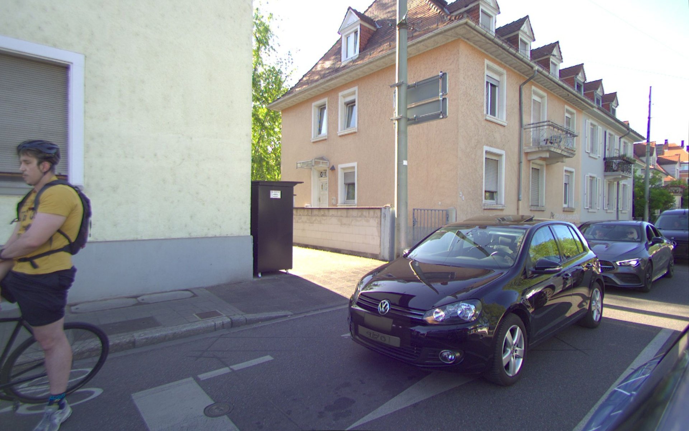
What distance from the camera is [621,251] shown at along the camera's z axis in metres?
7.17

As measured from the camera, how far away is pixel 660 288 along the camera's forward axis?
23.9ft

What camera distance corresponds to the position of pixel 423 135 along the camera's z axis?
1319 centimetres

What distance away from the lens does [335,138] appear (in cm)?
1716

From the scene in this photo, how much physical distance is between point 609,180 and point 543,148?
12.3m

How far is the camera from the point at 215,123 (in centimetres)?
676

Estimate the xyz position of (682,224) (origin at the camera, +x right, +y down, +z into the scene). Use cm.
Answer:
(1243, 46, 1293)

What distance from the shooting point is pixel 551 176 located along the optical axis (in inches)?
680

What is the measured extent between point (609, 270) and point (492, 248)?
378 centimetres

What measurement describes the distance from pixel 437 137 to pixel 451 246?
8.16 metres

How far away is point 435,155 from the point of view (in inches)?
505

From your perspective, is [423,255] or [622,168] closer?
[423,255]

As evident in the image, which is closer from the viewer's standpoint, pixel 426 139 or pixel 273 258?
pixel 273 258

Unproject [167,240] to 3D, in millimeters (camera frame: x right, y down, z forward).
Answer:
(-2989, 481, 6179)

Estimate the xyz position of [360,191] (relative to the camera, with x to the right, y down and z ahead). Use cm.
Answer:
(89, -83, 1584)

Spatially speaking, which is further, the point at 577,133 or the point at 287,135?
the point at 287,135

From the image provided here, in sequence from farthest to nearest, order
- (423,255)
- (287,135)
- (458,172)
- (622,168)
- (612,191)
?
(612,191) > (622,168) > (287,135) > (458,172) > (423,255)

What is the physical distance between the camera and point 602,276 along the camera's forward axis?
23.8 feet

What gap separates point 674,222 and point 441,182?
29.2 feet

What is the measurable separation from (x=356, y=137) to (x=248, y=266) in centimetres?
1019

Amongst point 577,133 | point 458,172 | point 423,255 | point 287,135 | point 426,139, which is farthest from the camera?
point 287,135

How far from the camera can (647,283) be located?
276 inches

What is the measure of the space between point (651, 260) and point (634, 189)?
27.0 meters
